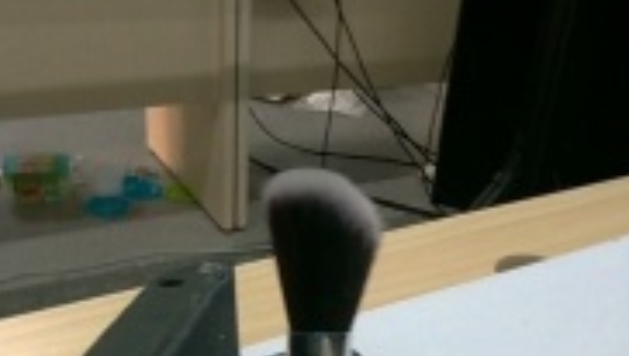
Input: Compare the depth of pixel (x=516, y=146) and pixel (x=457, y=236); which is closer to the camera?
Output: pixel (x=457, y=236)
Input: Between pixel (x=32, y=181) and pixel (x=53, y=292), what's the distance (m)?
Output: 0.44 meters
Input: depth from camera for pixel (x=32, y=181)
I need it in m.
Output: 1.95 meters
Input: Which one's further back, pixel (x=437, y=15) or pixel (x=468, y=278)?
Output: pixel (x=437, y=15)
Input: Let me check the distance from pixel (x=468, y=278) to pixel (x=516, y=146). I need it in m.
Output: 1.08 meters
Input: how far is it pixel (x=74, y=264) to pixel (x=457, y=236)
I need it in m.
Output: 1.38 meters
